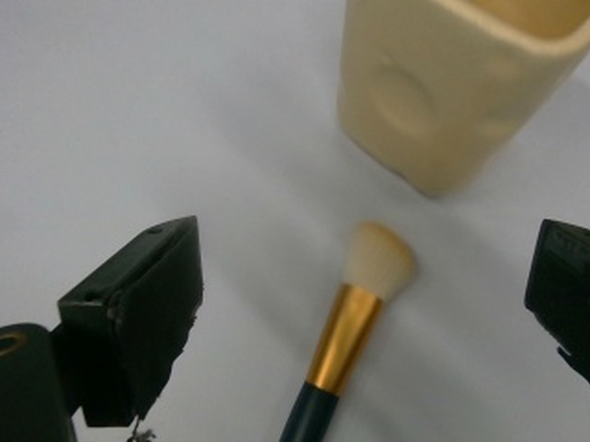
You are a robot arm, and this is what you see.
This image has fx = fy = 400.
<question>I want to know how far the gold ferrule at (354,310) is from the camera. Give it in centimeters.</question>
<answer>It's roughly 17.7 cm from the lens.</answer>
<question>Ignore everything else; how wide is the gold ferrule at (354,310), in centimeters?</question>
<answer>Close to 1.8 cm.</answer>
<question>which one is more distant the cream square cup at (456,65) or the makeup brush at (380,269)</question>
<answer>The makeup brush is more distant.</answer>
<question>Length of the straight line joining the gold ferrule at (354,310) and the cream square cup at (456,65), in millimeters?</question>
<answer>roughly 106 mm</answer>
